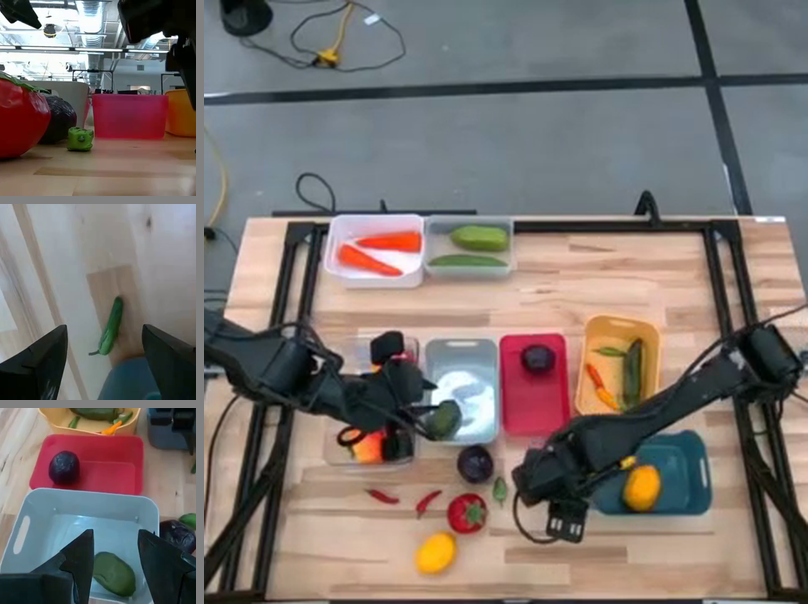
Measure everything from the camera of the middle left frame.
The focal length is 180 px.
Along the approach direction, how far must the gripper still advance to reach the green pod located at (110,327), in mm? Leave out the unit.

39

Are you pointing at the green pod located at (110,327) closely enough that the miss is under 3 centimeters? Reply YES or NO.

YES.

